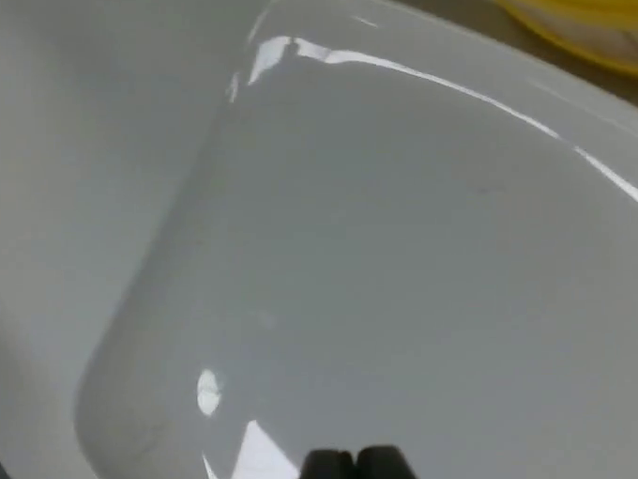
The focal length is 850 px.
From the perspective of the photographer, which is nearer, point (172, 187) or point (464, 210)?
point (464, 210)

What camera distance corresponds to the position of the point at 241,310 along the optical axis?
37.3 cm

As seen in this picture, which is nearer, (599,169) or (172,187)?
(599,169)

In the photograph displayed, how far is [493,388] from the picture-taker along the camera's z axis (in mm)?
302

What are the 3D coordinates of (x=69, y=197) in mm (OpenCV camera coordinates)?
(-135, -23, 460)

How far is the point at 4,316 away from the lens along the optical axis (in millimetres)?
482

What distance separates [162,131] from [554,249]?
212 mm

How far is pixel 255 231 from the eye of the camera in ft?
1.227

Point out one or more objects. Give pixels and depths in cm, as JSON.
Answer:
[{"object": "plate", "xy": [451, 269], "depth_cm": 31.7}]

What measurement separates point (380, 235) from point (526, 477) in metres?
0.106

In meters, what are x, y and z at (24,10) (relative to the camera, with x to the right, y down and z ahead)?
(-0.173, -0.134, 0.506)

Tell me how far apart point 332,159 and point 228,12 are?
99 mm

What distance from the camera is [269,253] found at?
367 mm

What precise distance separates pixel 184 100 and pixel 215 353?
126 mm

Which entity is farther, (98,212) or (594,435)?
(98,212)

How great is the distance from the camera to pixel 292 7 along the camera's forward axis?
0.362 meters

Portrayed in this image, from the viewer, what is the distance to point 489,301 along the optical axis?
307 mm

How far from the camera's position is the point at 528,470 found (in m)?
0.290
